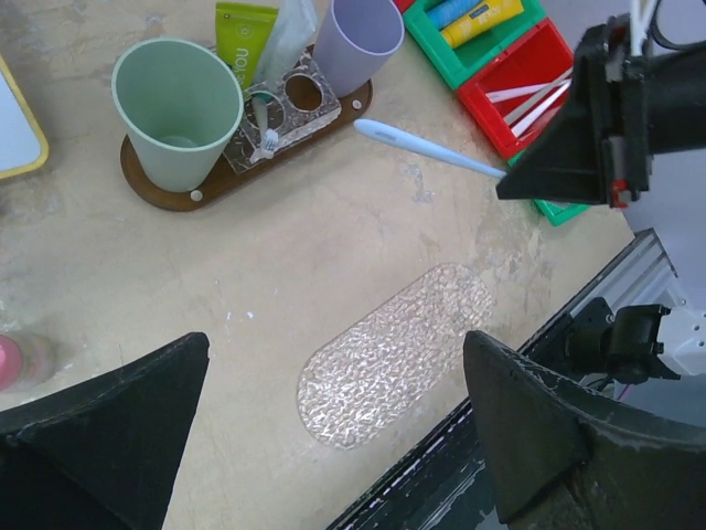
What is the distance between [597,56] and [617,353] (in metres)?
0.396

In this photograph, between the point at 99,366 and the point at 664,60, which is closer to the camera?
the point at 664,60

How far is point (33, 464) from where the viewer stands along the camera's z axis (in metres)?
0.067

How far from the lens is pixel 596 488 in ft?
0.218

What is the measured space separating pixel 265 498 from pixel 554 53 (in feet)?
2.285

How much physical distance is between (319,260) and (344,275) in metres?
0.035

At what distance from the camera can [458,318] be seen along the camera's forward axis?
1.823 ft

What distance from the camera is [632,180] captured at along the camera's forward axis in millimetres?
257

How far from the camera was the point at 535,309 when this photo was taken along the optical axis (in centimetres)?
61.4

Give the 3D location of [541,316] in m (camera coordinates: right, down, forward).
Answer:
(0.263, 0.069, 0.616)

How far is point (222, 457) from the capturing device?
0.416 m

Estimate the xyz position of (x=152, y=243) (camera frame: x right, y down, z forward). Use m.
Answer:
(-0.204, -0.025, 0.423)

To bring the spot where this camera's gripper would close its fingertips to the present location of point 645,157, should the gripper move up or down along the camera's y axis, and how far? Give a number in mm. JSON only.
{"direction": "up", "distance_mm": 89}

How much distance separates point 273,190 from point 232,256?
89 millimetres

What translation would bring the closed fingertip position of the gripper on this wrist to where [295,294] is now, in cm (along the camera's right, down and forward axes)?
(-6.2, 0.3, 32.6)

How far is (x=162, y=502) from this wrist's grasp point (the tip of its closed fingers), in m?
0.068

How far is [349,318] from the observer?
0.494 m

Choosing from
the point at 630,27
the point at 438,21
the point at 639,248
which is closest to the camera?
the point at 630,27

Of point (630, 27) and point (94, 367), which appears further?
point (94, 367)

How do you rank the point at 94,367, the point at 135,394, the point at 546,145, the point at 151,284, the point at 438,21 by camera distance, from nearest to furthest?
1. the point at 135,394
2. the point at 546,145
3. the point at 94,367
4. the point at 151,284
5. the point at 438,21

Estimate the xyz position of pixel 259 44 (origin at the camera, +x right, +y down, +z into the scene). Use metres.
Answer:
(-0.080, -0.182, 0.346)

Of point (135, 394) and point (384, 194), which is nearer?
point (135, 394)

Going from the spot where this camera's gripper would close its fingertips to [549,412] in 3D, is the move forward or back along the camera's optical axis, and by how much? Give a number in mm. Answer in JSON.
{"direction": "back", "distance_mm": 66}

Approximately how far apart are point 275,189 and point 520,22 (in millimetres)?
451

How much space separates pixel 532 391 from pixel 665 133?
228 millimetres

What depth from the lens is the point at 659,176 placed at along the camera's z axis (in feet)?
2.280

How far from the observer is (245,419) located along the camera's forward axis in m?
0.431
